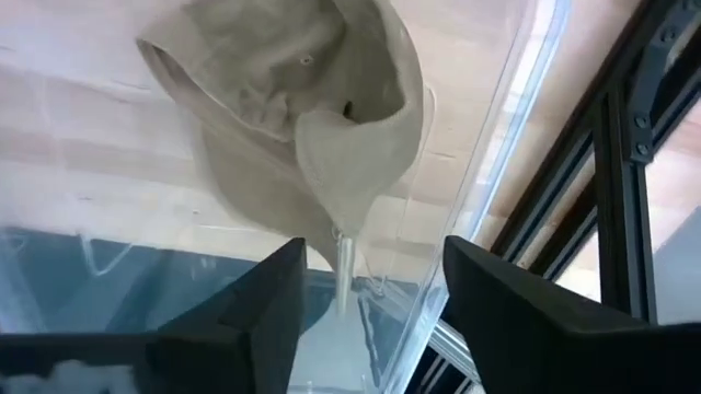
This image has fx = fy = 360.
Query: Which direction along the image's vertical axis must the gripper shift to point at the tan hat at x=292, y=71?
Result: Move the hand up.
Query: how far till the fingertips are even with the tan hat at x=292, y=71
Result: 15.3 centimeters or so.
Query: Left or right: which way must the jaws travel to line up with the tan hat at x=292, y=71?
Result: It's left for the tan hat at x=292, y=71.
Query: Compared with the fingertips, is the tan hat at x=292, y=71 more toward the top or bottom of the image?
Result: The tan hat at x=292, y=71 is closer to the top edge than the fingertips.
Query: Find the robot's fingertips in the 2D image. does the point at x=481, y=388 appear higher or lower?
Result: In the 2D image, the point at x=481, y=388 appears lower than the robot's fingertips.
